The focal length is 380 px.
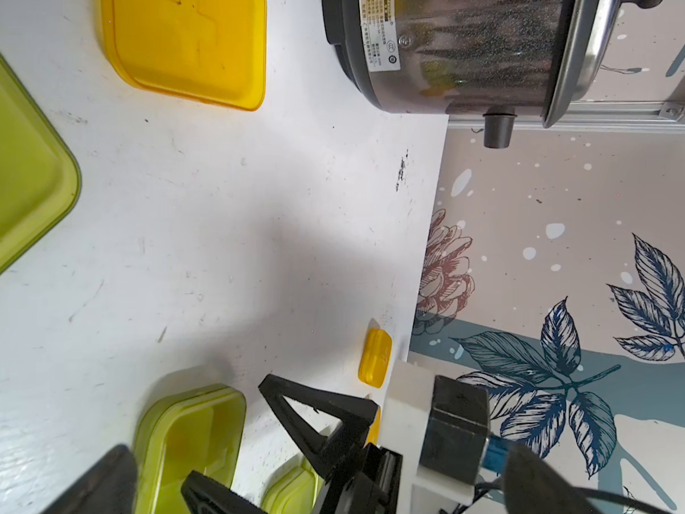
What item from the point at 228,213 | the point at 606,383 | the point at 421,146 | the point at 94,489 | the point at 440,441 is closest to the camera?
the point at 94,489

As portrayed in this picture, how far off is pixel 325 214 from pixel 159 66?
0.205 metres

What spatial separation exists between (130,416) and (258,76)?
18.7cm

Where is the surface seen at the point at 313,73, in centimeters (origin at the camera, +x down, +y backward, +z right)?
(-13.6, -29.8, -2.4)

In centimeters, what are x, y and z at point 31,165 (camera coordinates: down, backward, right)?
(-3.0, -12.6, -11.0)

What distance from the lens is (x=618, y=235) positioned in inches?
29.14

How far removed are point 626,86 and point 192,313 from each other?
0.832 metres

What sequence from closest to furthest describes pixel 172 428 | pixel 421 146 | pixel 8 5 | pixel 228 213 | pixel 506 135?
pixel 8 5 → pixel 172 428 → pixel 228 213 → pixel 506 135 → pixel 421 146

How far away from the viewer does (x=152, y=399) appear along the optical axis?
19.9 centimetres

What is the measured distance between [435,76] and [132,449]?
0.296m

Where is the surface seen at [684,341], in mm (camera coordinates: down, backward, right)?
(128, -677, 558)

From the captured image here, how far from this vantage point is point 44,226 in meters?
0.132

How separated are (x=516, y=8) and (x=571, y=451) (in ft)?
2.394

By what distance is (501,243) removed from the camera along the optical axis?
818 millimetres

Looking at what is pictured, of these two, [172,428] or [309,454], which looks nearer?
[172,428]

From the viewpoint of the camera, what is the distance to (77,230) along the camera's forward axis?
148mm

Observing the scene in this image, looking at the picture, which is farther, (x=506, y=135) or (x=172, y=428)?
(x=506, y=135)

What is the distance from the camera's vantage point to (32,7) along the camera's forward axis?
0.120 metres

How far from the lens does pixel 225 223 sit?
0.753ft

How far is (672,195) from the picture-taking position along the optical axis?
2.368 feet

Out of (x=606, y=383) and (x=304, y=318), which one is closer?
(x=304, y=318)

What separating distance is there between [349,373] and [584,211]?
1.886 ft

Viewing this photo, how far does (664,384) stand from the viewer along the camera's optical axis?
67.8 centimetres
